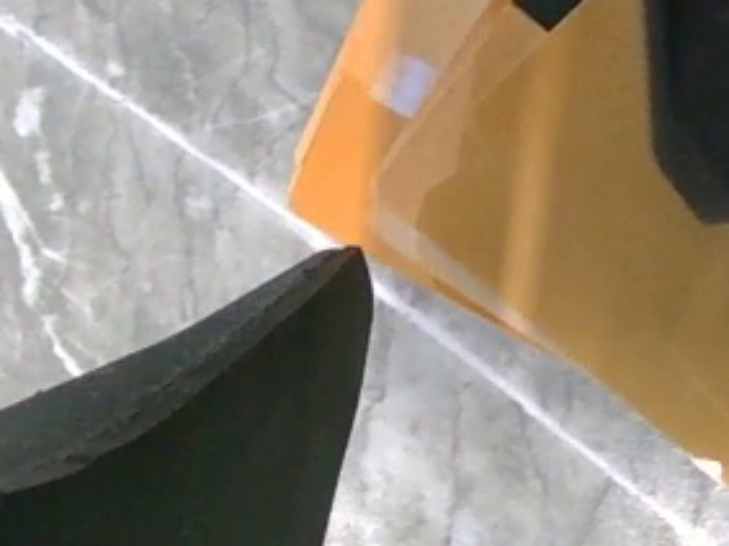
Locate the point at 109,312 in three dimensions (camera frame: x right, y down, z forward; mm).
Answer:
(-42, 6, 212)

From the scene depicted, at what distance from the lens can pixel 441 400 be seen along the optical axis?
0.625 ft

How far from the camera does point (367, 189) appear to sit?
0.562 ft

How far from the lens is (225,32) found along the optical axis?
0.618ft

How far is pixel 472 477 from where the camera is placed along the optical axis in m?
0.192

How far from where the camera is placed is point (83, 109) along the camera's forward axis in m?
0.203

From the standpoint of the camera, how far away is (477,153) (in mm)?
160

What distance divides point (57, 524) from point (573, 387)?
113mm

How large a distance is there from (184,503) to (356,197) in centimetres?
7.9

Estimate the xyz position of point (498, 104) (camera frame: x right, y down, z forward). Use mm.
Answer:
(19, -24, 157)

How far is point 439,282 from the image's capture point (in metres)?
0.171

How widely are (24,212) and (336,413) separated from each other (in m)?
0.093

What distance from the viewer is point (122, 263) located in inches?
8.19

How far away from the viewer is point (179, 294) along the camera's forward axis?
0.673 ft

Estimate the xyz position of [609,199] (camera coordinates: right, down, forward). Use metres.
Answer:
(0.034, -0.010, 0.154)

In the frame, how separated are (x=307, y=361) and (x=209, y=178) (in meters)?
0.073

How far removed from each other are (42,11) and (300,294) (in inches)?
3.83

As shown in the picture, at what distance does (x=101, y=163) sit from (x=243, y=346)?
10.0 centimetres
